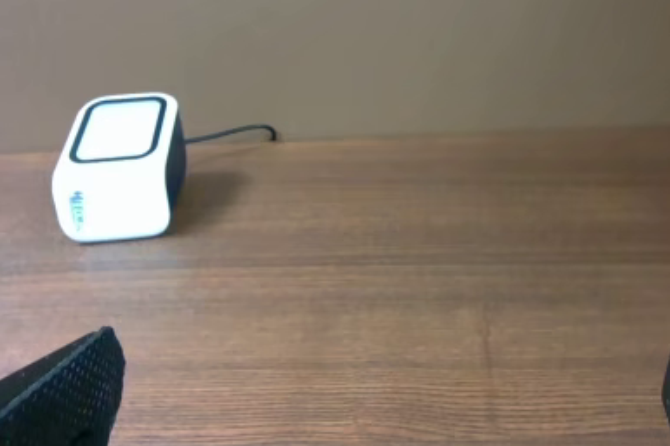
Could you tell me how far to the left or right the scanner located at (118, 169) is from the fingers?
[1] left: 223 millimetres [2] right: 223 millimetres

[1] left: 223 millimetres

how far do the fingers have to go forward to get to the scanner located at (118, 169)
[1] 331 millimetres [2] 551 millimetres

[1] 331 millimetres

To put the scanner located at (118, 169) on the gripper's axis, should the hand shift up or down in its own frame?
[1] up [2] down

[2] down

